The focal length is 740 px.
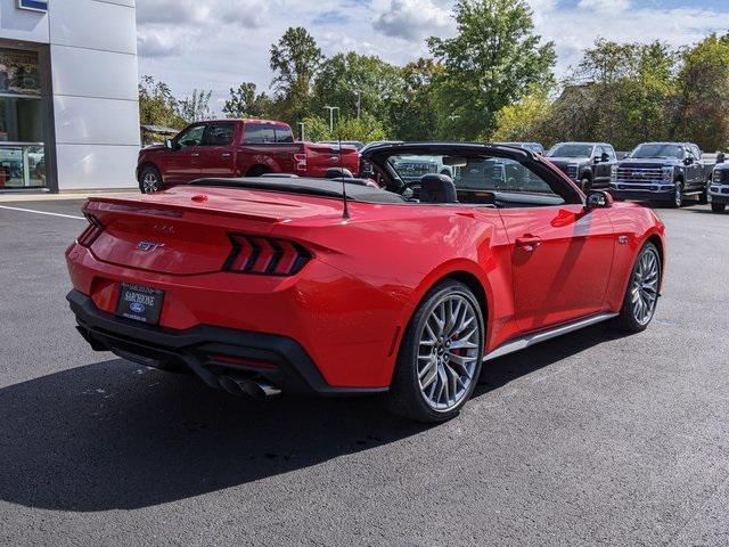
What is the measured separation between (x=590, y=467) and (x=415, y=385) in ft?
2.95

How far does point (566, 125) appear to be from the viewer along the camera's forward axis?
41375 mm

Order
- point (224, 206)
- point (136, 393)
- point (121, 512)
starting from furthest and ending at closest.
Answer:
point (136, 393) > point (224, 206) > point (121, 512)

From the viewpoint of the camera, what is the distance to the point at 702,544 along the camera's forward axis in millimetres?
2756

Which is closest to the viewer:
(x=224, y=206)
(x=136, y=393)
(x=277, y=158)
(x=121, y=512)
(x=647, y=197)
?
(x=121, y=512)

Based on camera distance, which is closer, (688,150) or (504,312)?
(504,312)

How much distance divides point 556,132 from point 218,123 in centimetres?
2947

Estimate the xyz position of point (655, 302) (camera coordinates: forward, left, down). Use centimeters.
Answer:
(607, -239, 24)

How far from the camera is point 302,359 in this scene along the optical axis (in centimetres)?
318

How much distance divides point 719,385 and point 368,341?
254cm

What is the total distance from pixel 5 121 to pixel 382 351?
66.3 ft

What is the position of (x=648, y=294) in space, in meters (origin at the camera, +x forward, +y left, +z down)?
(5.99, -2.31, 0.17)

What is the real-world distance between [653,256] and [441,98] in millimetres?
56646

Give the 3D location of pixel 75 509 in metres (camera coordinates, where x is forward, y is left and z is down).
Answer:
(2.89, 1.13, 0.92)

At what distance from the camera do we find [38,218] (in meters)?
13.7

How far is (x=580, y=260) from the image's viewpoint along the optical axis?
4.94m

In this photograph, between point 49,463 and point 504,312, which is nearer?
point 49,463

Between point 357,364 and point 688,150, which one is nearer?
point 357,364

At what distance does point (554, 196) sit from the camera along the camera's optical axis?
17.2 ft

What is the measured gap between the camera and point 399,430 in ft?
12.5

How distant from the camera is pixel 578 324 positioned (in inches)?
200

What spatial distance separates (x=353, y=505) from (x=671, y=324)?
4.26 meters

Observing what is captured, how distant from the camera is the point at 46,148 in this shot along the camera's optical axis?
66.9ft
